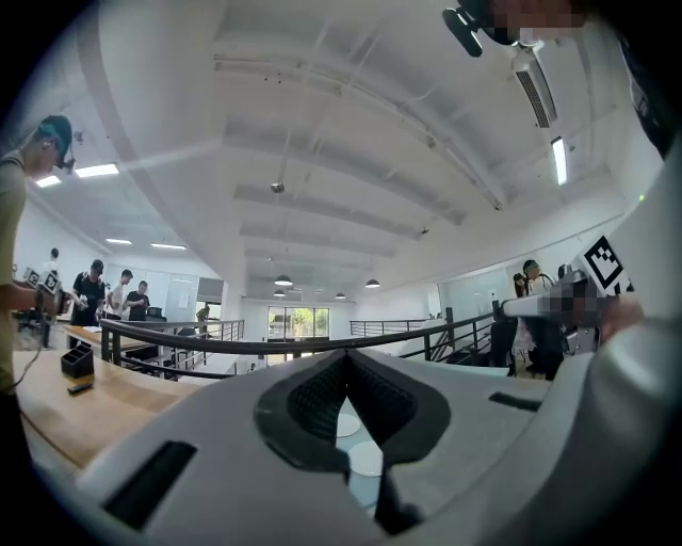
Checking: how far is the surface at (477, 290) from my camera right now? No need to be exact. Answer in a sentence.
The z-distance from the camera to the surface at (477, 290) is 4.7 metres.
Seen from the camera, which is farther off, the surface at (321, 242) or the surface at (481, 360)? Answer in a sentence.
Of the surface at (321, 242) and the surface at (481, 360), the one with the larger depth is the surface at (321, 242).
Distance from camera to the surface at (317, 182): does it exceed 6.4 metres? Return a boolean.
false
